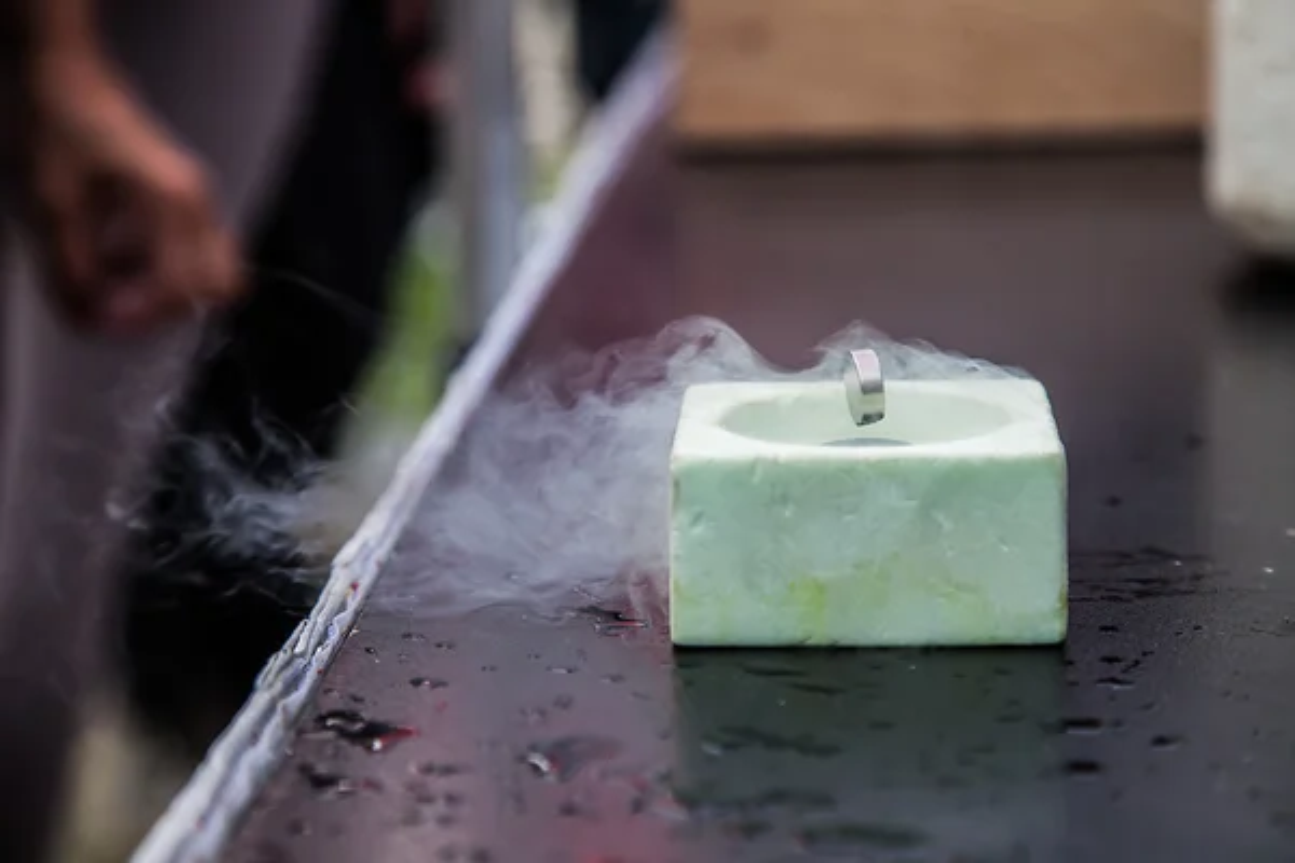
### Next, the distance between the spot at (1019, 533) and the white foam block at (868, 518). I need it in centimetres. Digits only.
3.9

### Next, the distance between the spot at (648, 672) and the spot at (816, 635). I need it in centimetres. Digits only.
4.5

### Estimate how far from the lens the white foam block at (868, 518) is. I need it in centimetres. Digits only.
70.2

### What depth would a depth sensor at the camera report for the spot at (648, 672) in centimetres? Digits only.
72.3

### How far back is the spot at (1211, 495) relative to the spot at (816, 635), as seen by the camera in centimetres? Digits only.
14.1

